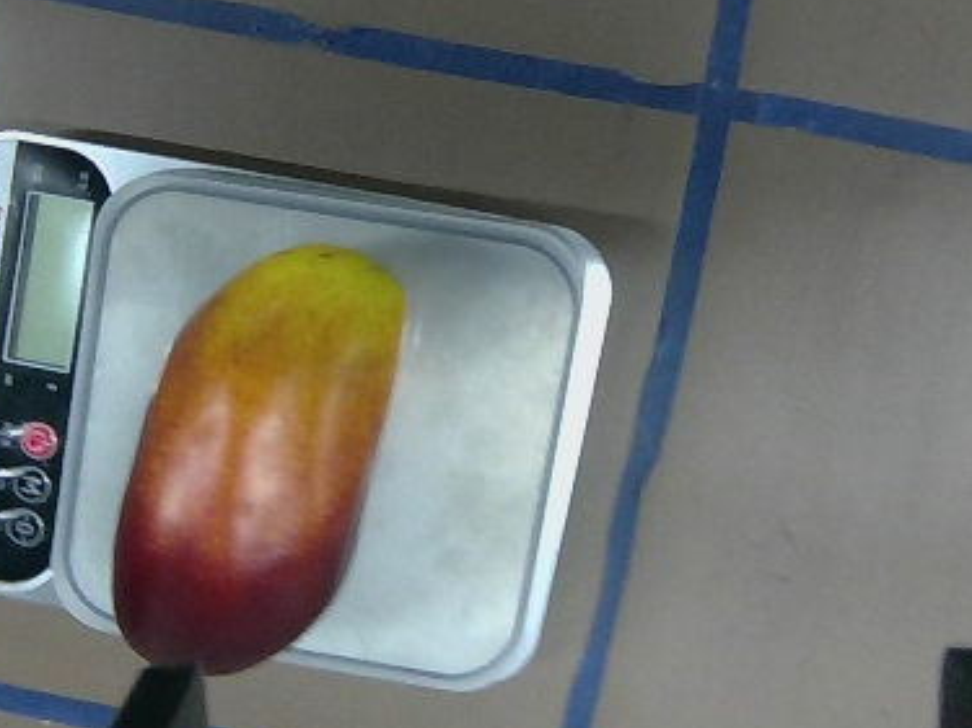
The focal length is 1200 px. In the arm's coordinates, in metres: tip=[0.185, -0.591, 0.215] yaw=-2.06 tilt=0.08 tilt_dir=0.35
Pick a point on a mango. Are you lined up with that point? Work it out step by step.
Mango: at (276, 384)
Going straight down, the gripper lands at: (559, 411)
Error right in the picture ≈ -0.072 m
Error up in the picture ≈ 0.017 m
Picture right, in the arm's axes = (cos(yaw), sin(yaw)) = (cos(-2.06), sin(-2.06)) = (-0.470, -0.883)
Picture up, in the arm's axes = (-sin(yaw), cos(yaw)) = (0.883, -0.470)
Move = error right × picture right + error up × picture up = -0.072 × (-0.470, -0.883) + 0.017 × (0.883, -0.470) = (0.049, 0.056) m
Target = tip + move = (0.185, -0.591) + (0.049, 0.056) = (0.234, -0.535) m
Length of the move = √(0.049² + 0.056²) = 0.074 m
Lined up (within 0.02 m)? 0.074 ≥ 0.02, so no
